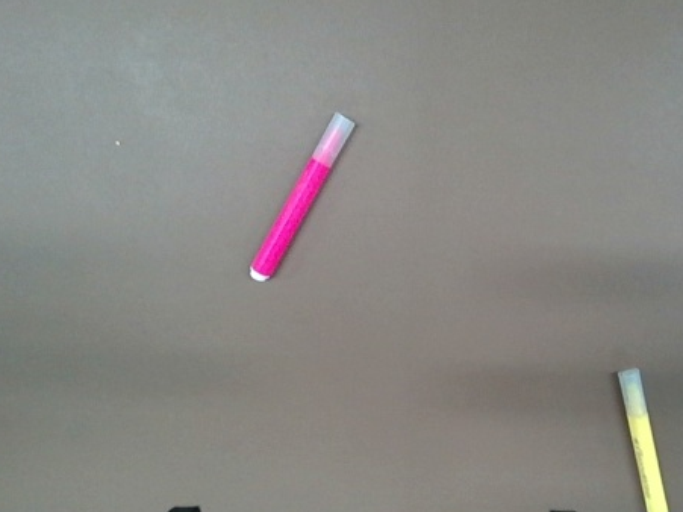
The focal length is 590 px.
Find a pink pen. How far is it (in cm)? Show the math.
Pixel: (314, 176)
Opposite edges: (257, 279), (346, 117)
Span in pixels = √((346 − 257)² + (279 − 117)²) = 185 px
Actual span ≈ 13.1 cm
Depth = focal length × actual span ÷ span in pixels = 590 × 13.1 ÷ 185 = 41.8 cm
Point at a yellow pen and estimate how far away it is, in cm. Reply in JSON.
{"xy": [630, 377], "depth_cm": 44.4}
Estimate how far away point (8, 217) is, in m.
0.431
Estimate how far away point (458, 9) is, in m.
0.390
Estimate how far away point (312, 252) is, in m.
0.432
